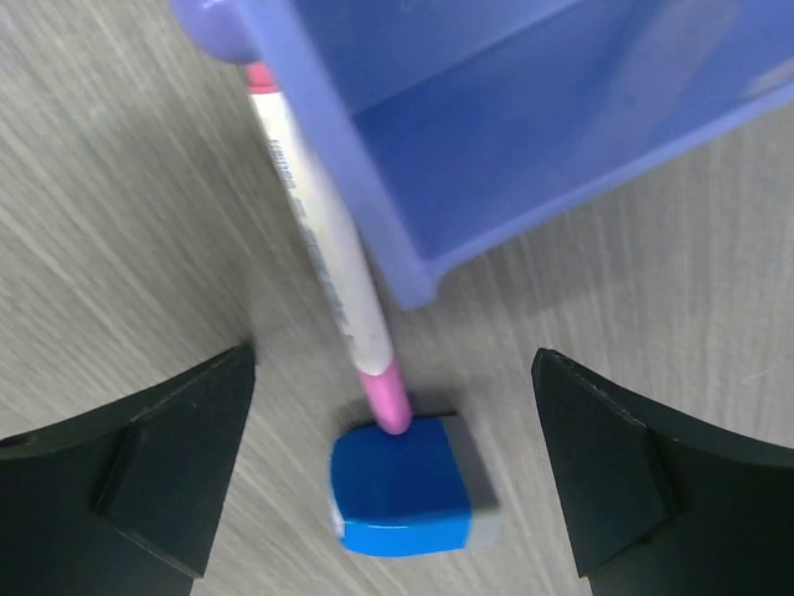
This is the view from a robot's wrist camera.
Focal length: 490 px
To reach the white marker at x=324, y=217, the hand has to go left.
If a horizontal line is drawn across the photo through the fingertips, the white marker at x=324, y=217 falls above it.
